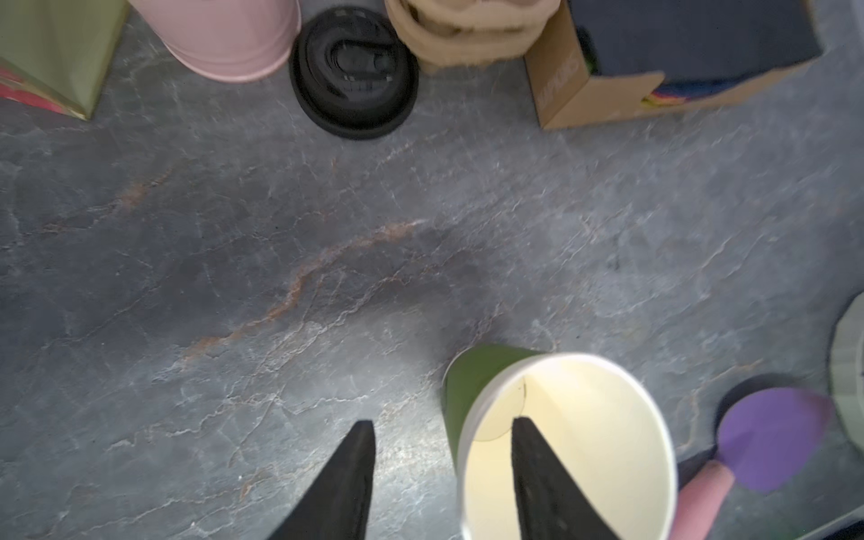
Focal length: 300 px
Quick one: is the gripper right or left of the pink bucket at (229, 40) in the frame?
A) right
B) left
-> A
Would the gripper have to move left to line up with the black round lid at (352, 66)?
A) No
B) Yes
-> B
